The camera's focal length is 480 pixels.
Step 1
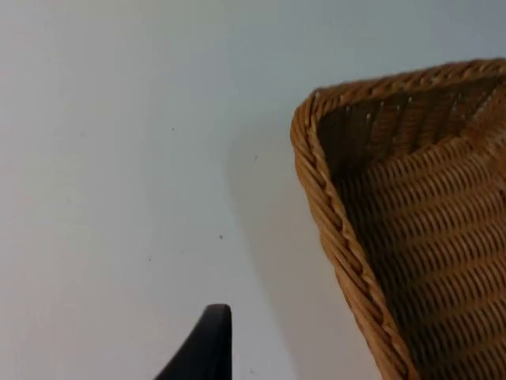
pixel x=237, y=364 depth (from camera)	10.5 inches.
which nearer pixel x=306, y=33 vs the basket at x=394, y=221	The basket at x=394, y=221.
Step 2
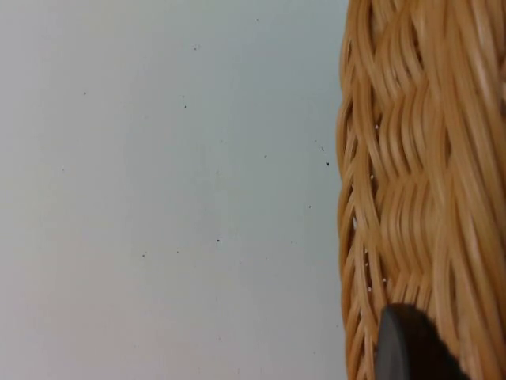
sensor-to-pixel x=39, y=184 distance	10.2 inches.
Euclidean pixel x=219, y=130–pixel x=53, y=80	3.9 inches.
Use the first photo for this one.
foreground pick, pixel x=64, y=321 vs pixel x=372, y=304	Pixel x=372, y=304.
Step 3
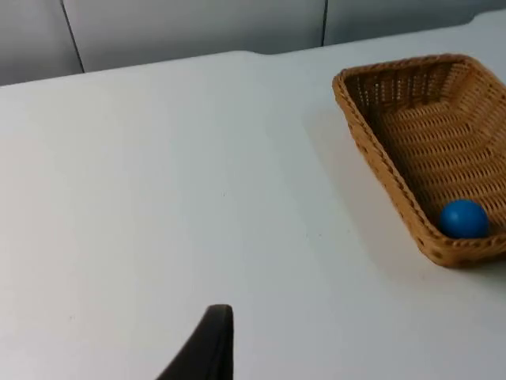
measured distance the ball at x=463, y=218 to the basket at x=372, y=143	4.7 inches.
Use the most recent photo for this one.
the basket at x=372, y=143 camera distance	20.5 inches.
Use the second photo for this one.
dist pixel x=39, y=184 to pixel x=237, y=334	5.4 inches.
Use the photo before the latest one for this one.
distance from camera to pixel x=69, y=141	10.6 inches.
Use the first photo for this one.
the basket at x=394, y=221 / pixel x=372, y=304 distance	4.2 inches.
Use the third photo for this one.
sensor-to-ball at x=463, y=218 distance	18.8 inches.
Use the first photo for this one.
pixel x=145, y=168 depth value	12.1 inches.
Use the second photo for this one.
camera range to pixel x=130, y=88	11.4 inches.
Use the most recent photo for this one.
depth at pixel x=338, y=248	19.3 inches.
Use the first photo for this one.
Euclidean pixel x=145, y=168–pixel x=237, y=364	5.2 inches.
